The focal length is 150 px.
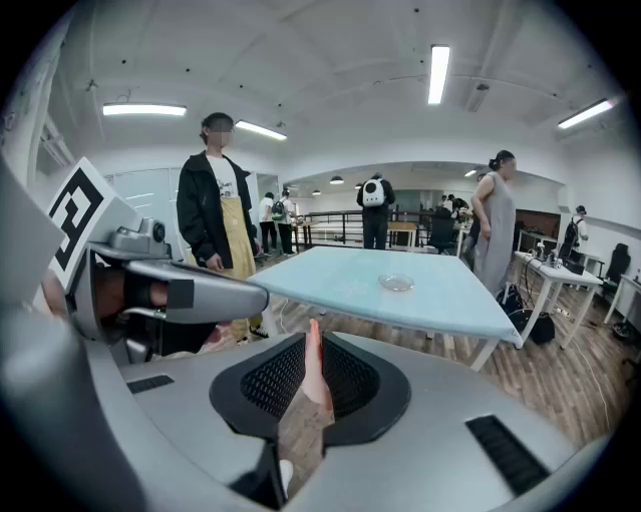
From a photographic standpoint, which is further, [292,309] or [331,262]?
[292,309]

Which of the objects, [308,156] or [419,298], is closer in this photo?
[419,298]

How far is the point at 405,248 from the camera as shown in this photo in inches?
124.20

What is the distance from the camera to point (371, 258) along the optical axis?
0.956m

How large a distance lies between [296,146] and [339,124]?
1218 mm

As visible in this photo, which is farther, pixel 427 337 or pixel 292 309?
pixel 292 309

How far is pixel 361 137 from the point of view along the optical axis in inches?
106.81

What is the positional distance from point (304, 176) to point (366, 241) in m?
2.794

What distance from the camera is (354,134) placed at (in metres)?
2.740

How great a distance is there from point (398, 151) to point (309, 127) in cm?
217.4

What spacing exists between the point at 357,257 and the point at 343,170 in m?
3.109

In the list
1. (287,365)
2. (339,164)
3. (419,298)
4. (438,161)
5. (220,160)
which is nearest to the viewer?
(287,365)

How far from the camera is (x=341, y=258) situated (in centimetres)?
99.4

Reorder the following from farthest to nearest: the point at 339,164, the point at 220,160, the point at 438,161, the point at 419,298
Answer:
1. the point at 339,164
2. the point at 438,161
3. the point at 220,160
4. the point at 419,298

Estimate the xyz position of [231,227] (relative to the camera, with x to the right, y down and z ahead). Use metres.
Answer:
(-0.495, -0.157, 0.762)

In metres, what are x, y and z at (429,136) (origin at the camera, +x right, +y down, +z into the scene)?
(2.159, -2.365, 2.139)

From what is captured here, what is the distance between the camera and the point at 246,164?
2842 millimetres

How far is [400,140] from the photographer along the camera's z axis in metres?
2.423

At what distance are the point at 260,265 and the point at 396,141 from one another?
12.493 feet

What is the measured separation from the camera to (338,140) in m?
2.928

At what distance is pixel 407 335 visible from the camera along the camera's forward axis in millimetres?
1137

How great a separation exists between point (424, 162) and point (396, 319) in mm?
3460

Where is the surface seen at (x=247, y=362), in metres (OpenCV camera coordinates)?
(-0.036, 0.053, 0.061)
